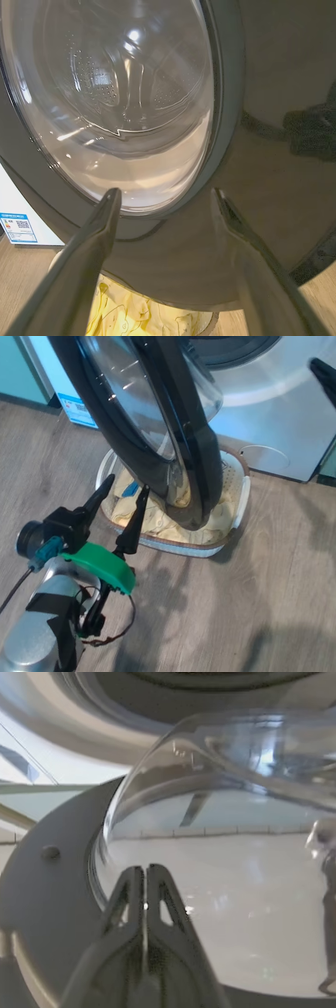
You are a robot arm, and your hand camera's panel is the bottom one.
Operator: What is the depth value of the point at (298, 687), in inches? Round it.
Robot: 16 inches
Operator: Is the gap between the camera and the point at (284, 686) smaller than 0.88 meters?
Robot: yes
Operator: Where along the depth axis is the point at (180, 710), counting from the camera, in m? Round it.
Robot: 0.40 meters
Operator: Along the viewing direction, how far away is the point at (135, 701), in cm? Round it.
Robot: 35 centimeters
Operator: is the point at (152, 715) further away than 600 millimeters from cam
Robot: no
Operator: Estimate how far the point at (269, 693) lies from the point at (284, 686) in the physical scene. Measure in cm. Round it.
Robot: 2 centimeters
